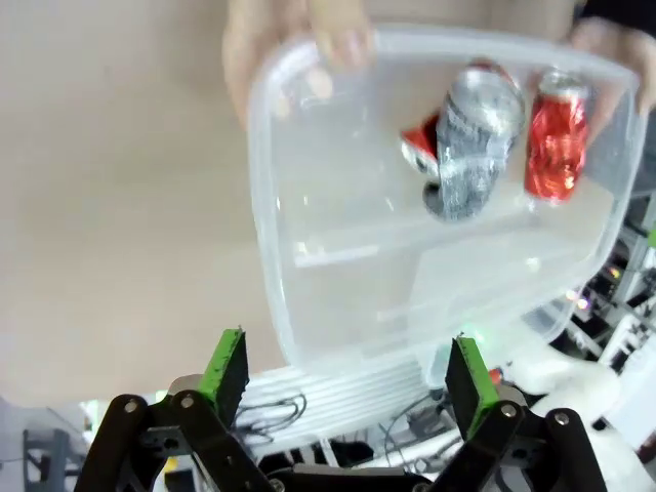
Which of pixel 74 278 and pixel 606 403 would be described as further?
pixel 606 403

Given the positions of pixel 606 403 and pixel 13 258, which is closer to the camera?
pixel 13 258

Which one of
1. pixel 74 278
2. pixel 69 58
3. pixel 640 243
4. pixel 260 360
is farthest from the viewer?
pixel 640 243

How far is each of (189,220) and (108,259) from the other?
0.330 feet

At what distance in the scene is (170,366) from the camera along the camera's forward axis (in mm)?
459

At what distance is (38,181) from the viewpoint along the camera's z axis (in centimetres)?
28.6

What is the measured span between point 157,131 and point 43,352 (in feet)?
1.012

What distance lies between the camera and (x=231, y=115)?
347mm

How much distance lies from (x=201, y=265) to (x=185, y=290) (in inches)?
1.49

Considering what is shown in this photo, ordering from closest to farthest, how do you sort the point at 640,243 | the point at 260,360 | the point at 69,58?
the point at 69,58 → the point at 260,360 → the point at 640,243

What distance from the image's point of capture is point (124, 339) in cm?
41.0

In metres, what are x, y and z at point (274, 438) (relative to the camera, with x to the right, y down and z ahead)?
(-0.114, 0.459, 0.845)

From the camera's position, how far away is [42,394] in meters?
0.385

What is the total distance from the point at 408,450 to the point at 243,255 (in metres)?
0.919

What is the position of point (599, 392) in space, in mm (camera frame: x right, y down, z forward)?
(582, 288, 581)

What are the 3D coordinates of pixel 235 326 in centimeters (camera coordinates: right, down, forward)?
(-11.1, 9.5, 47.3)

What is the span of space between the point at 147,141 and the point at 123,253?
4.85 inches

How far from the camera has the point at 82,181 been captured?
12.15 inches

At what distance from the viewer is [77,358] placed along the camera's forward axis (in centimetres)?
38.9

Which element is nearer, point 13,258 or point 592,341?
point 13,258

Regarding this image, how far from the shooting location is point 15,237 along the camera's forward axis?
0.968 ft

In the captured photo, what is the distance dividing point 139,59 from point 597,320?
2150mm

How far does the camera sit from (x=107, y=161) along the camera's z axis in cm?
31.2
